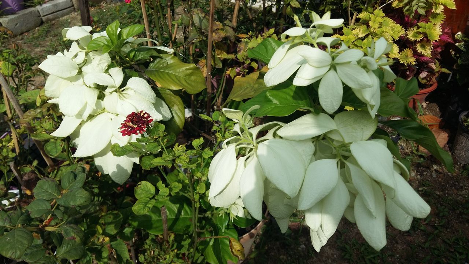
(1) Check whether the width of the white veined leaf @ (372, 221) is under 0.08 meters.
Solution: Yes
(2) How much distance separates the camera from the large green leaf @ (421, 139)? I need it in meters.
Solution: 0.707
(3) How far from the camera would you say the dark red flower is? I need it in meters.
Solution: 0.756
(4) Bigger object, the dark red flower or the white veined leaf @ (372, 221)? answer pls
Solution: white veined leaf
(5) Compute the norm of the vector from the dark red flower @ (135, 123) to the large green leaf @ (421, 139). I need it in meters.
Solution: 0.492
